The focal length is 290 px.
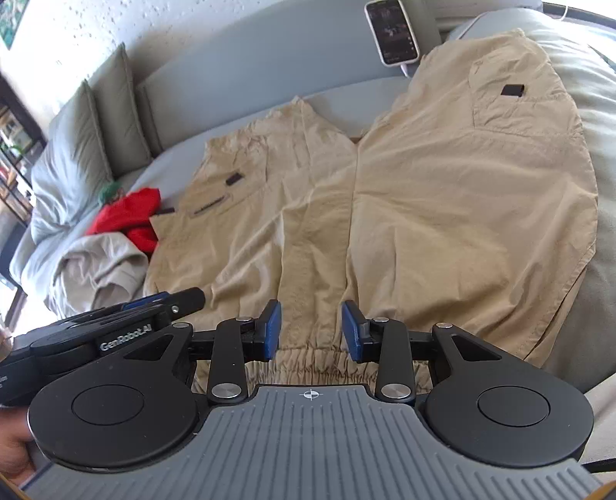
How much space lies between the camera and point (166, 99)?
76.2 centimetres

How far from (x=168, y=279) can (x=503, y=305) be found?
32.4 cm

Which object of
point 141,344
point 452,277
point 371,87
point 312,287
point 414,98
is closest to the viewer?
point 141,344

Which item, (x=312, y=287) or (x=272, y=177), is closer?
(x=312, y=287)

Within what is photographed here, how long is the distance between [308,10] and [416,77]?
324 mm

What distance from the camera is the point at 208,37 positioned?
2.020ft

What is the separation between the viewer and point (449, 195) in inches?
9.39

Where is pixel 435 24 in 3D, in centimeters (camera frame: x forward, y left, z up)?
(43.6, -25.5, 47.4)

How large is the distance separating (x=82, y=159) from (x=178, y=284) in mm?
882

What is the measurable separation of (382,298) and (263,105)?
2.133 feet

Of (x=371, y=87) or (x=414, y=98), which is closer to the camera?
(x=414, y=98)

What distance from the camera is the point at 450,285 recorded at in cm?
17.7

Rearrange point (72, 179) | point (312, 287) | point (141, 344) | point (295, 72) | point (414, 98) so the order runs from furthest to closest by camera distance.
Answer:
point (72, 179) > point (295, 72) > point (414, 98) > point (312, 287) > point (141, 344)

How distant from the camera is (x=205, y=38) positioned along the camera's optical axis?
621 millimetres

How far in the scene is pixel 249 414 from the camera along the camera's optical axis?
0.168 feet

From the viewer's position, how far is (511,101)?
24.4cm

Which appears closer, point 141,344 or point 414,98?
point 141,344

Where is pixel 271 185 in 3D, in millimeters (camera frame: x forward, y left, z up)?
(379, 59, 82)

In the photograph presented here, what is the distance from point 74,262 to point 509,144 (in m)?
0.635

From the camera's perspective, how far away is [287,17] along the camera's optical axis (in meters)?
0.526

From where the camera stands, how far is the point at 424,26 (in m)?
0.439

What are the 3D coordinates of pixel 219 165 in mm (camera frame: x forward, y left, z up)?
(506, 181, 152)

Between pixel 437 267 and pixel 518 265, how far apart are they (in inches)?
2.66
